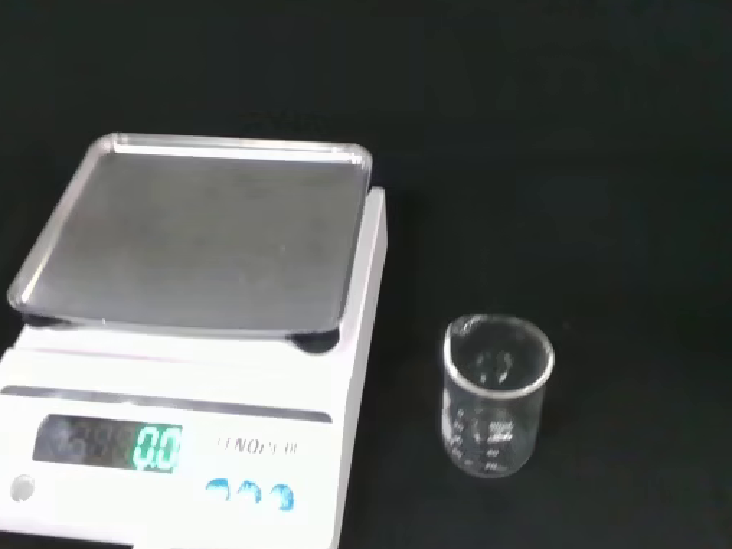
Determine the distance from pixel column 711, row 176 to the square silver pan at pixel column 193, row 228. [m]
0.372

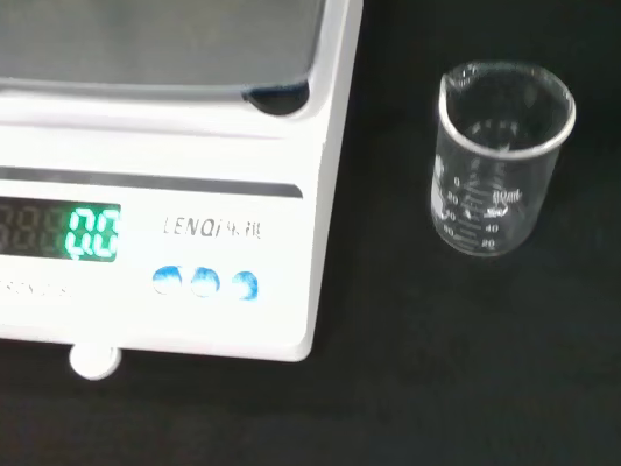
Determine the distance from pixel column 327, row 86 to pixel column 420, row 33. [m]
0.122

